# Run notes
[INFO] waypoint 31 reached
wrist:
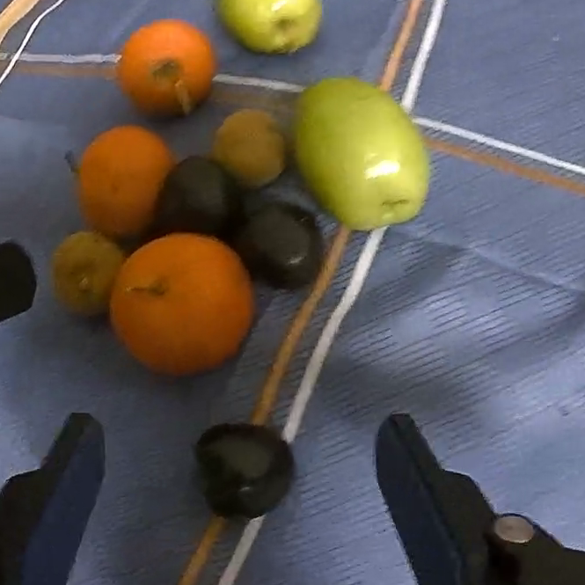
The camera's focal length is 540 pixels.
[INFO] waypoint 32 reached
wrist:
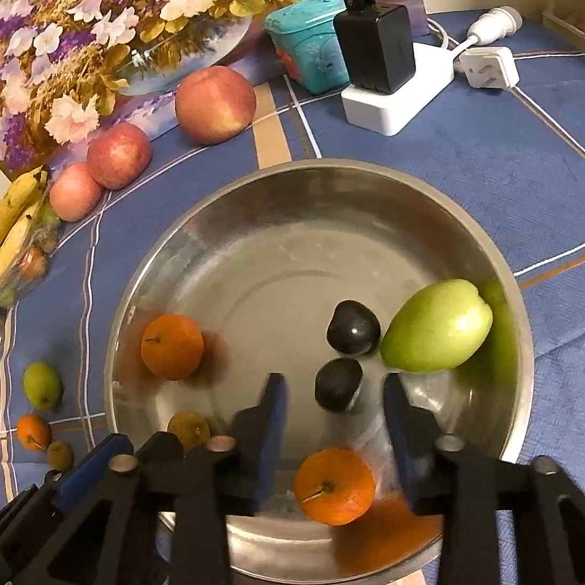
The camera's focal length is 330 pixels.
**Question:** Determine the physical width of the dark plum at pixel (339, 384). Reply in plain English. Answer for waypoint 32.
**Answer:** roughly 2.0 centimeters

